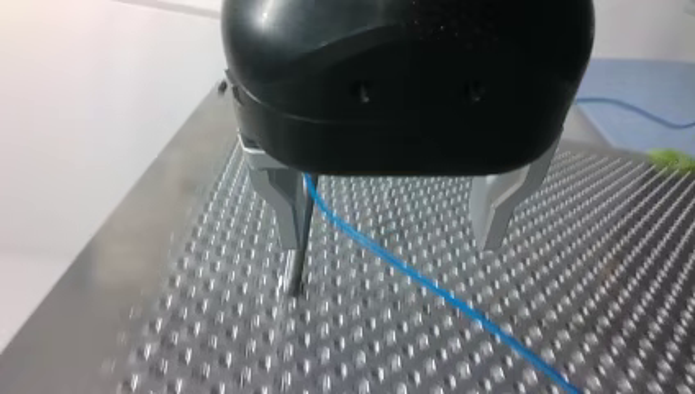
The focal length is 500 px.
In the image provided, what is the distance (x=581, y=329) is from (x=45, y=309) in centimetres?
32.7

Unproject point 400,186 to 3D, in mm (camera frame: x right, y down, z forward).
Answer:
(48, -27, 503)

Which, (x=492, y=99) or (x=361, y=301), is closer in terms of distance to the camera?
(x=492, y=99)

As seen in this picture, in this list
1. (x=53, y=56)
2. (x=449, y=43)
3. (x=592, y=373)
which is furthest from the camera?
(x=53, y=56)

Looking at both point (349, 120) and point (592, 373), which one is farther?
point (592, 373)

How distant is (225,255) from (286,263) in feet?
0.136

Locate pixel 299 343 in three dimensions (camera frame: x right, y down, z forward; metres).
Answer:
(-0.030, 0.073, 0.276)

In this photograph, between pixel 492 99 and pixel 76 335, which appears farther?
pixel 76 335

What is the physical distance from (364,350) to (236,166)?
255mm

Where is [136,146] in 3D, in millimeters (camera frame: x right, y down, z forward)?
(-510, -155, 1178)

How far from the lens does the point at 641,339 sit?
341mm

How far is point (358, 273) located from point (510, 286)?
0.116 metres

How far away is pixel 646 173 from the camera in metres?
0.716

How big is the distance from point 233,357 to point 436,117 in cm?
21.2

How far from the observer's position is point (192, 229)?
360 mm

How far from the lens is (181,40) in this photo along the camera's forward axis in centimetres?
113.0

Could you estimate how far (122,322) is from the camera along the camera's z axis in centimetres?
26.6

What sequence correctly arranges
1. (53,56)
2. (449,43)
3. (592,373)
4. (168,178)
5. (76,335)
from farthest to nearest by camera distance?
(53,56)
(168,178)
(592,373)
(76,335)
(449,43)

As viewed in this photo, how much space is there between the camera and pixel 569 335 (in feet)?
1.083

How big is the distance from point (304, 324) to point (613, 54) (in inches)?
55.20

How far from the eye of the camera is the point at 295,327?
0.944 ft

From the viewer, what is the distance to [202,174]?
0.442m

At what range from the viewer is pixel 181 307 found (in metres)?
0.285
